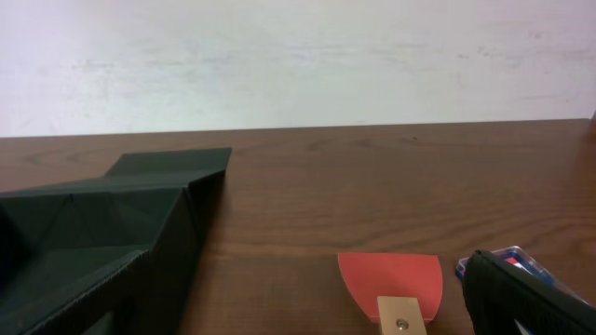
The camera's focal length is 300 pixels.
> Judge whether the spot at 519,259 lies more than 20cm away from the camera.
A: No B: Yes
B
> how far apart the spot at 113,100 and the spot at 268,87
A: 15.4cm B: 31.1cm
B
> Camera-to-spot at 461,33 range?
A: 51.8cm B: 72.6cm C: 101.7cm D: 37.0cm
A
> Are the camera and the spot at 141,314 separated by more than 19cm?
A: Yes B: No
B
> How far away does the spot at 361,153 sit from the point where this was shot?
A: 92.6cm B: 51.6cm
B
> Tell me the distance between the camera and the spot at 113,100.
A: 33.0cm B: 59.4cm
B
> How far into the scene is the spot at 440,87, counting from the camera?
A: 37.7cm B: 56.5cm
B
